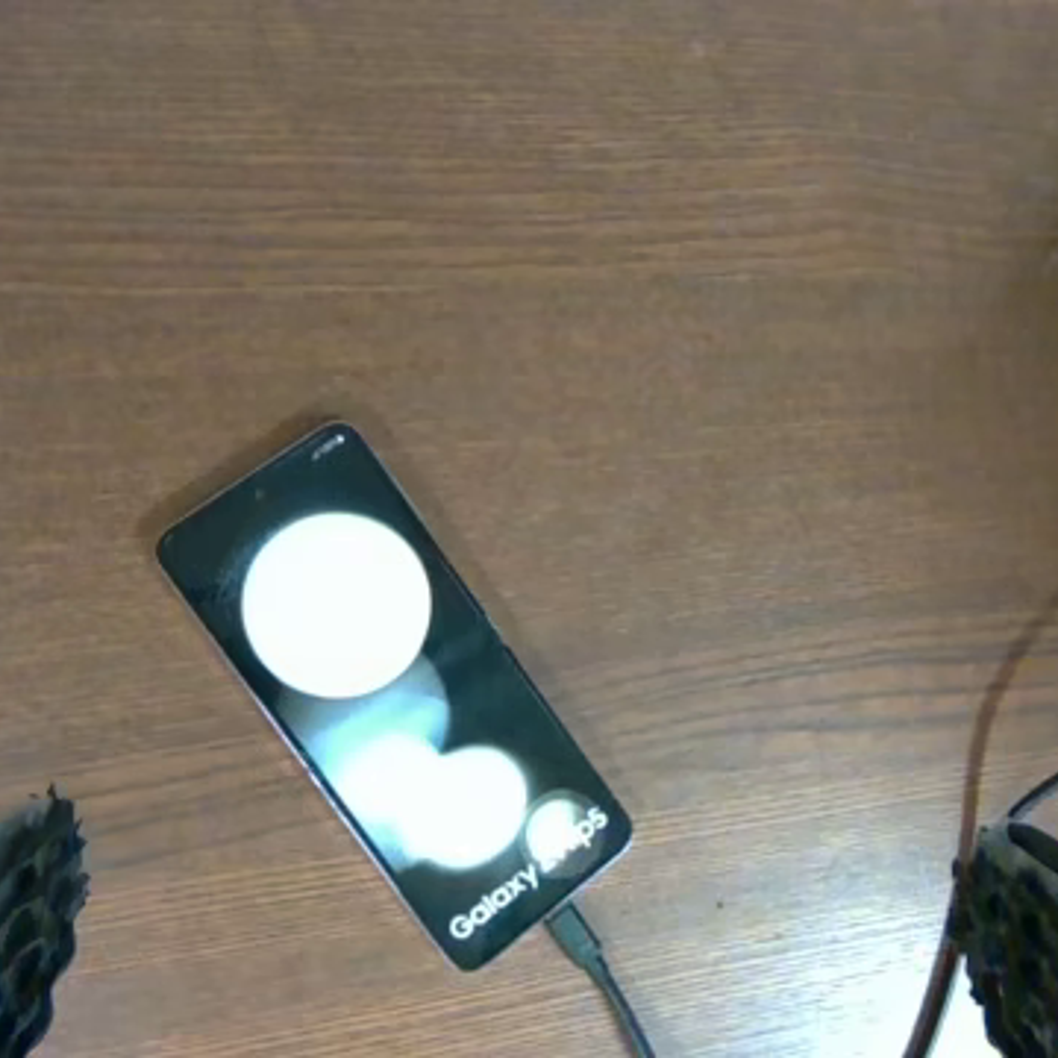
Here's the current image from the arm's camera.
[INFO] the phone located at (307,562) - width: 7.0 cm
[INFO] length estimate for the phone located at (307,562): 16.3 cm
